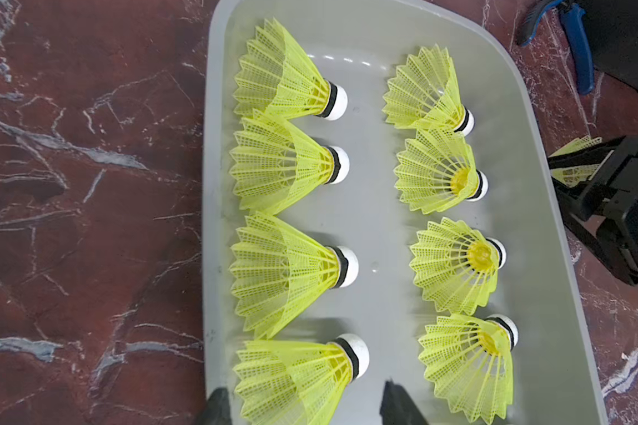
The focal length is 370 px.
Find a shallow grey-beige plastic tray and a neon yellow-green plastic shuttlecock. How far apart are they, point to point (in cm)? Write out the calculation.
Shallow grey-beige plastic tray: at (354, 23), depth ≈ 28.1 cm
Neon yellow-green plastic shuttlecock: at (465, 356), depth ≈ 27.1 cm
Difference in the image plane ≈ 24.4 cm
Depth difference = 28.1 - 27.1 = 1.0 cm
Straight-line distance = √(difference in the image plane² + depth difference²) = √(24.4² + 1.0²) = 24.4 cm
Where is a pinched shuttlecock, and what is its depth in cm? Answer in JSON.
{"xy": [295, 377], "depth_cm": 18.1}
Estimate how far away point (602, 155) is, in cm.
29.2
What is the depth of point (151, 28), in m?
0.259
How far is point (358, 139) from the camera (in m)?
0.299
